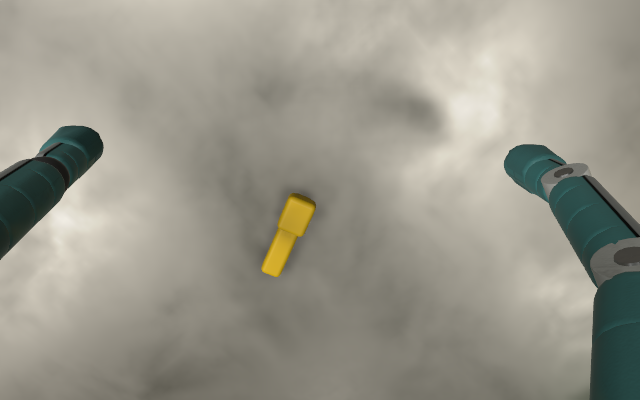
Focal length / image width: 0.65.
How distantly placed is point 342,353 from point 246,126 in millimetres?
166

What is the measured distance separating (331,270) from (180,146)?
11.9cm

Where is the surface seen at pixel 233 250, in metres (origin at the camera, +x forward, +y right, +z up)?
(0.267, -0.055, -0.032)

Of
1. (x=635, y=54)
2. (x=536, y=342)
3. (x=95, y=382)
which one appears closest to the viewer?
(x=635, y=54)

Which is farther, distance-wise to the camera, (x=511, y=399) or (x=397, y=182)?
(x=511, y=399)

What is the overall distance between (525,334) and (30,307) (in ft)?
1.093

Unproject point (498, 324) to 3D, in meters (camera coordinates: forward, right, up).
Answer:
(0.281, 0.119, -0.083)

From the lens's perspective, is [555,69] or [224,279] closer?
[555,69]

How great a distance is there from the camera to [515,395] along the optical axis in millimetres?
300

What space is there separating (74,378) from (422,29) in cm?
32.8

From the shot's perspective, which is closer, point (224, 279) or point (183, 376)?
point (224, 279)

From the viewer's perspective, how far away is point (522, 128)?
0.237 m

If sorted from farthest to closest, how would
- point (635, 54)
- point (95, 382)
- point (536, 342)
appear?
1. point (95, 382)
2. point (536, 342)
3. point (635, 54)

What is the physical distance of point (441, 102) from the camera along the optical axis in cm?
23.4

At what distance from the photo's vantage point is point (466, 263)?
0.266 metres

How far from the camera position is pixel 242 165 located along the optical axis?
0.249 metres

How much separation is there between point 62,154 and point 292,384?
0.233 meters

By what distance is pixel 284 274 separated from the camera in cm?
27.2

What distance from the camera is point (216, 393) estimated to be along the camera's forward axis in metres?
0.306

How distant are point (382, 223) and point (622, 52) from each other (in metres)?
0.157

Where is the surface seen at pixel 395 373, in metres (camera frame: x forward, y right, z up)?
(0.296, 0.053, -0.122)

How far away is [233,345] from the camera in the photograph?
291 millimetres

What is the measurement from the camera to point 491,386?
29.8 cm
